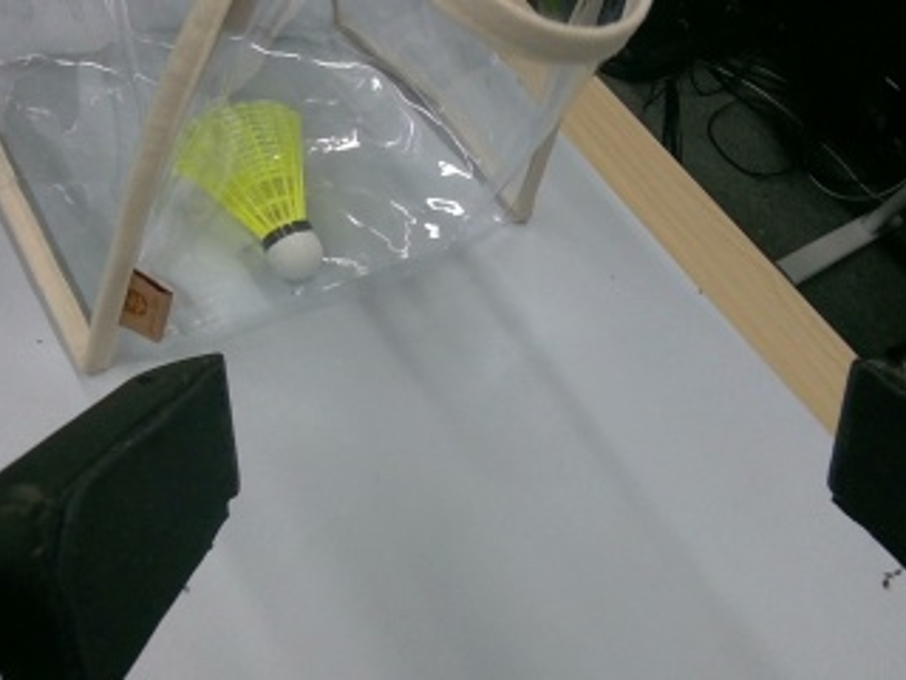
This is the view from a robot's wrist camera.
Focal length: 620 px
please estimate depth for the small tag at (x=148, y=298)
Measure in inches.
9.8 in
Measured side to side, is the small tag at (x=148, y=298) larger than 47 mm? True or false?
False
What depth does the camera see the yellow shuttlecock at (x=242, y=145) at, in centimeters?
29.7 cm
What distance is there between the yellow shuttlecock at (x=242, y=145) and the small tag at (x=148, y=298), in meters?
0.094 m
